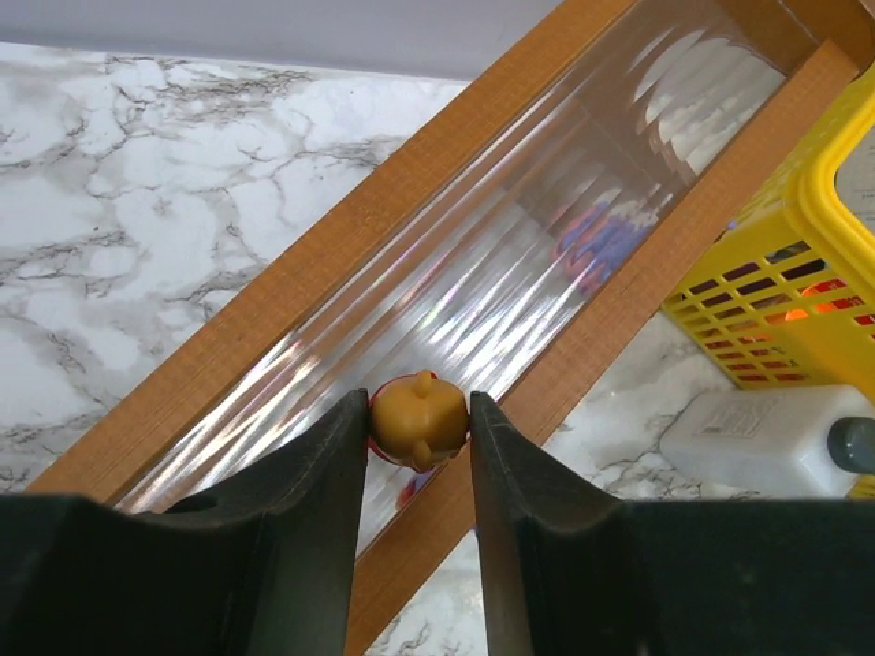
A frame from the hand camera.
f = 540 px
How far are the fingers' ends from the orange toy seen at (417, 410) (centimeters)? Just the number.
1.7
